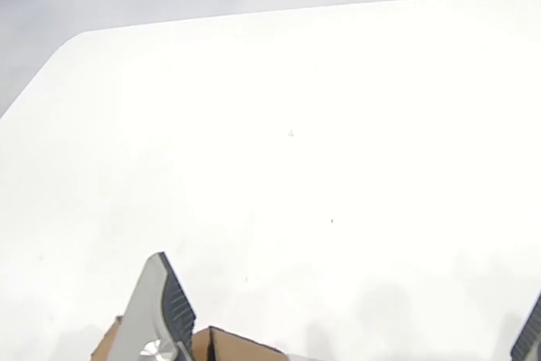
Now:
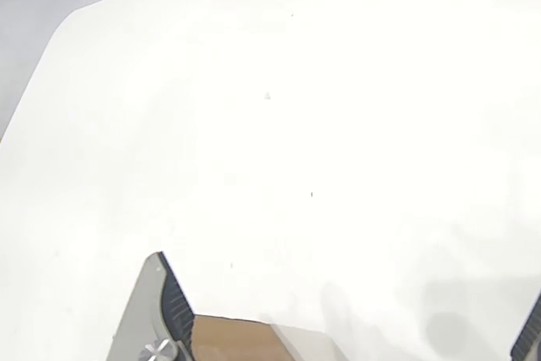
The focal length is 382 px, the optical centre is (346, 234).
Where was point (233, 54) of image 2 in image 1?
[256, 94]
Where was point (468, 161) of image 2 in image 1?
[475, 205]
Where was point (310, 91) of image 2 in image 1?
[332, 134]
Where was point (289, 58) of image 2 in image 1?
[312, 104]
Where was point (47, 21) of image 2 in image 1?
[21, 38]
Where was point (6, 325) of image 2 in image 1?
out of view
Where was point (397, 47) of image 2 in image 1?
[413, 108]
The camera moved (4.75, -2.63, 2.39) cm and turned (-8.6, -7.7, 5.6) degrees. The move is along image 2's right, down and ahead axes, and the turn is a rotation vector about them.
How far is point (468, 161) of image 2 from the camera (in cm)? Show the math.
Same point in image 1: (475, 205)
Lens distortion: small
Without the rotation = (475, 205) rotated by (8.6, 7.7, -5.6) degrees = (533, 126)
Disparity in x = 533 − 468 = 65 px
Pixels from centre = 533 − 346 = 187 px
Depth = (focal length × move right − pixels from centre × move ahead) / disparity = (382 × 4.75 − 187 × 2.39) / 65 = (1814.5 − 446.93) / 65 = 1367.57 / 65 = 21.0 cm
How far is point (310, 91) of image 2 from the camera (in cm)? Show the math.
Same point in image 1: (332, 134)
Lens distortion: small
Without the rotation = (332, 134) rotated by (8.6, 7.7, -5.6) degrees = (371, 69)
Disparity in x = 371 − 310 = 61 px
Pixels from centre = 371 − 346 = 25 px
Depth = (focal length × move right − pixels from centre × move ahead) / disparity = (382 × 4.75 − 25 × 2.39) / 61 = (1814.5 − 59.75) / 61 = 1754.75 / 61 = 28.8 cm
